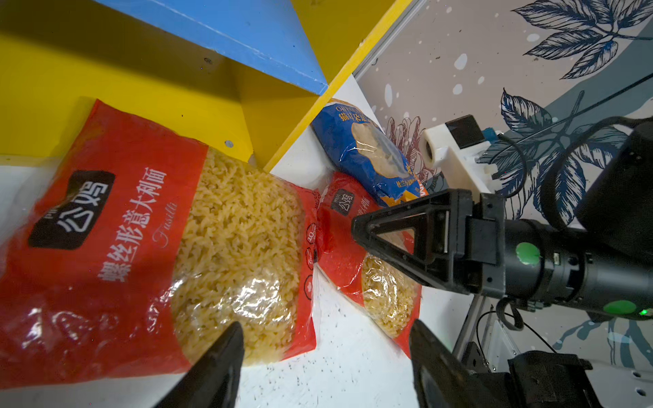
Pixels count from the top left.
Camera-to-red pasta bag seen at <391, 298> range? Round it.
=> 29 centimetres
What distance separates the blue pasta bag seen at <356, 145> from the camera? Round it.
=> 38 centimetres
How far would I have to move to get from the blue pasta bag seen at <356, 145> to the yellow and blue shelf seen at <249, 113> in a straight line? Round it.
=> 17 centimetres
